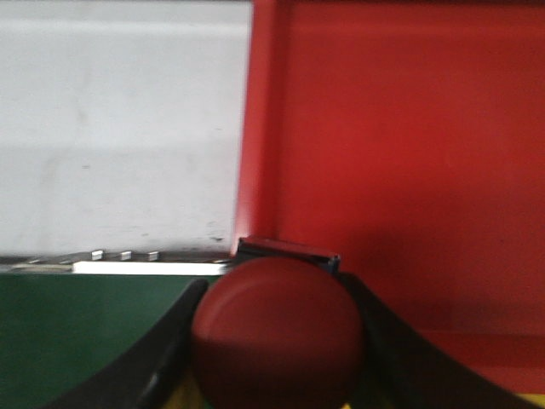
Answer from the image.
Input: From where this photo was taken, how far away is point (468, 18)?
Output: About 0.279 m.
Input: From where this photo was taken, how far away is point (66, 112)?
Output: About 0.286 m.
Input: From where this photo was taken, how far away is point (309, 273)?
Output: About 0.091 m.
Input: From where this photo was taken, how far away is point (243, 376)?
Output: About 0.082 m.
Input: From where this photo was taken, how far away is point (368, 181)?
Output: About 0.270 m.
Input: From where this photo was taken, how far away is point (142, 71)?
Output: About 0.288 m.
